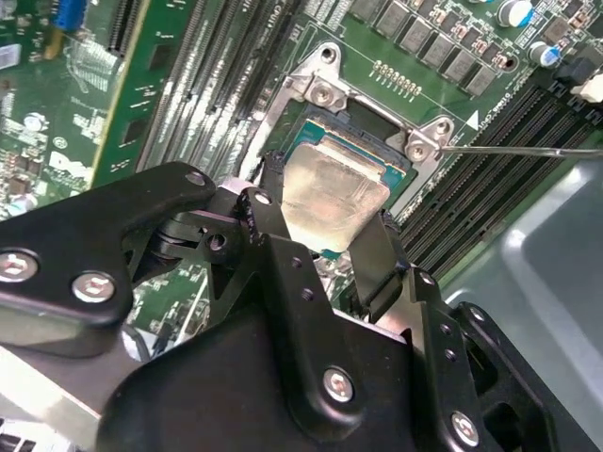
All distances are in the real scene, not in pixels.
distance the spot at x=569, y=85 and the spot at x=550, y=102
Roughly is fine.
12 millimeters

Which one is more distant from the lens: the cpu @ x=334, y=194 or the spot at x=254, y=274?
The cpu @ x=334, y=194

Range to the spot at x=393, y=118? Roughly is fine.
148 millimeters

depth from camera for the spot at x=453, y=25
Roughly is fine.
133 millimeters

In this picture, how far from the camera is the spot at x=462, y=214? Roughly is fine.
177 millimeters

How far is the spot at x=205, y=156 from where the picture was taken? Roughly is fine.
162 millimeters

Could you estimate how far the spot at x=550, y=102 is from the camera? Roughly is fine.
145 millimeters

